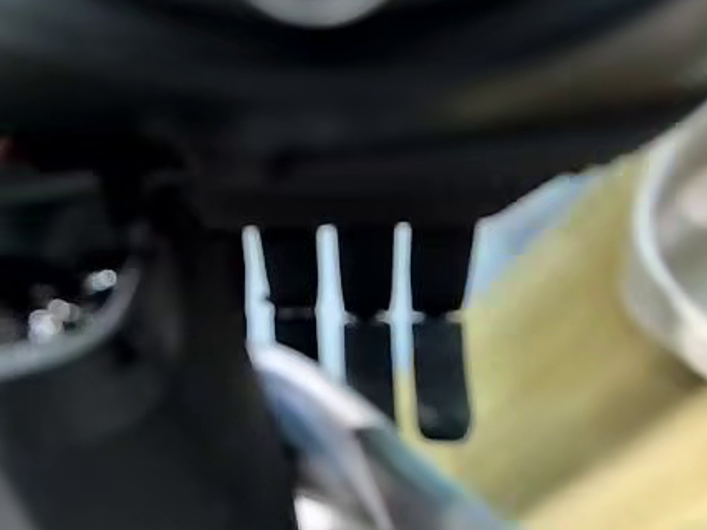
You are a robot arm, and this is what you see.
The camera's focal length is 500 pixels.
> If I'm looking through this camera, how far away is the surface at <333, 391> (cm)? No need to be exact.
10 cm
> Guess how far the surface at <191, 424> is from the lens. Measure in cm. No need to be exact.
6 cm
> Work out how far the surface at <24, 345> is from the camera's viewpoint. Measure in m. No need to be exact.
0.05 m
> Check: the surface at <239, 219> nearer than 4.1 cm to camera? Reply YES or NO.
NO
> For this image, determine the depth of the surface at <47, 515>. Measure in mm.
56 mm
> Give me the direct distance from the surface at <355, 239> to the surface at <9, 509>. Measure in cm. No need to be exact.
10 cm
